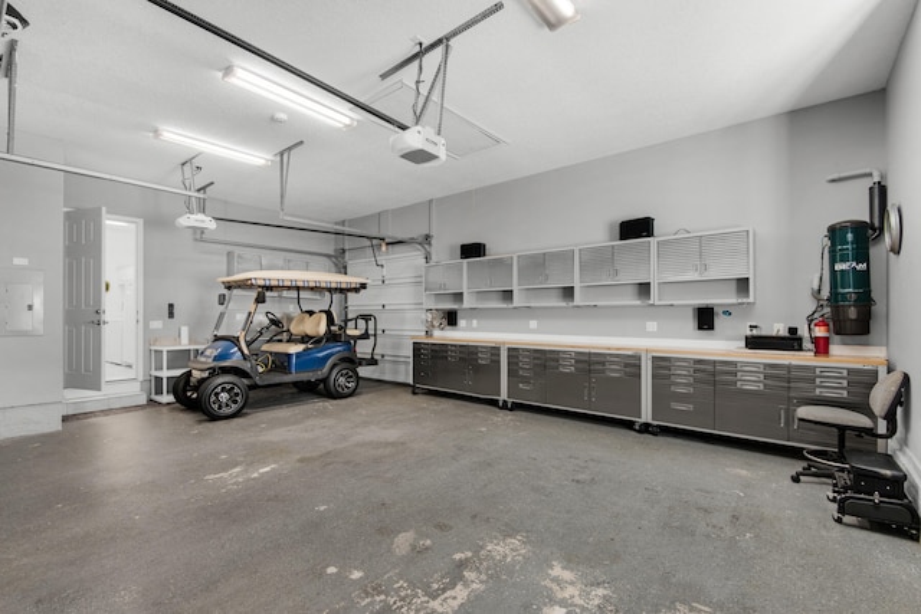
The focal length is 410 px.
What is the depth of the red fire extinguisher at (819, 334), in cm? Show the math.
Endpoints: (821, 317), (821, 356)
Physical span ≈ 38.7 cm
Span in the image = 356 − 317 = 39 px
Distance from the camera = focal length × physical span / span in the image = 410 × 38.7 / 39 = 406.8 cm
